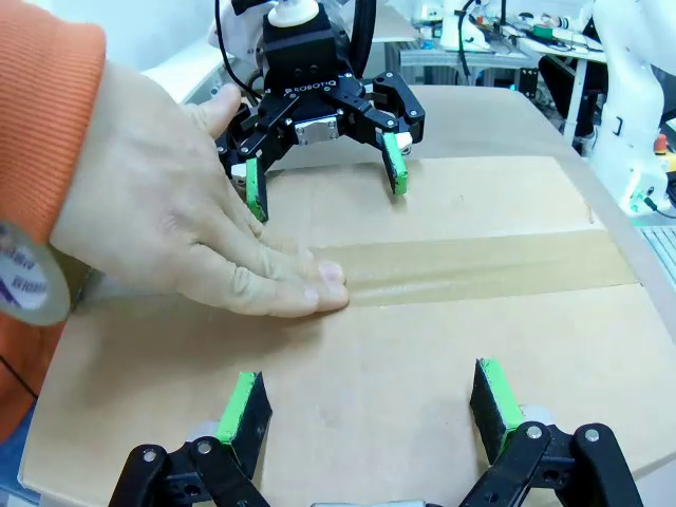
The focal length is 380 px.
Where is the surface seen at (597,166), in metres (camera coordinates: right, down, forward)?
(0.475, -0.170, 0.576)

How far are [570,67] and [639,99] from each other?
151.3 cm

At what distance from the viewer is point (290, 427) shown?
13.5cm

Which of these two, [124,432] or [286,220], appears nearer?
[124,432]

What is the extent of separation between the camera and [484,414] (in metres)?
0.118

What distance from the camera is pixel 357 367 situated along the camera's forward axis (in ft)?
0.505

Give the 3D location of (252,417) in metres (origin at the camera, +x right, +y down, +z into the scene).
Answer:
(-0.028, 0.053, 0.118)

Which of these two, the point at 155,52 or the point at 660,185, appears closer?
the point at 660,185

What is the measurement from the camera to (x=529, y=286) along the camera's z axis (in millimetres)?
177

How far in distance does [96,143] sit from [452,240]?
182 millimetres

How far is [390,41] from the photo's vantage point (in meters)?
1.390

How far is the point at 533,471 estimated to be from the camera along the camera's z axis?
75 millimetres

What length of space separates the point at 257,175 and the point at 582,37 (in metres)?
2.130

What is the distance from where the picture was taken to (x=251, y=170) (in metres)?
0.238

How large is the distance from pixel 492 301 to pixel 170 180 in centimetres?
15.0

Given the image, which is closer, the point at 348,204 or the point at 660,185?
the point at 348,204

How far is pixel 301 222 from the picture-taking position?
23.9 centimetres
